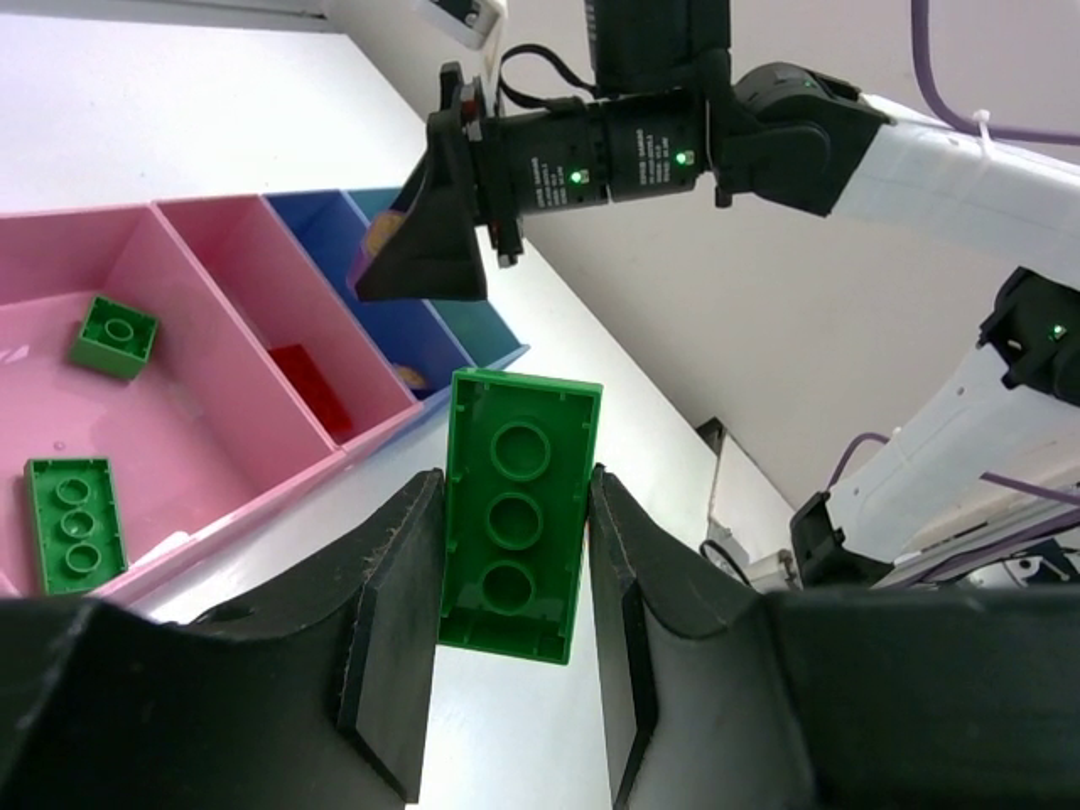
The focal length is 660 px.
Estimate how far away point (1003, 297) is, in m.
0.455
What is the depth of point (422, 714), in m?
0.115
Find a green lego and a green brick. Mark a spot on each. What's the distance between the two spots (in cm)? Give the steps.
Green lego: at (113, 341), depth: about 34.0 cm
Green brick: at (523, 431), depth: about 14.0 cm
Gap in the image plane: about 22.3 cm
Depth gap = 34.0 - 14.0 = 20.0 cm
Total distance = sqrt(gap in the image plane^2 + depth gap^2) = sqrt(22.3^2 + 20.0^2) = 30.0 cm
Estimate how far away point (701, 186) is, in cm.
78.1
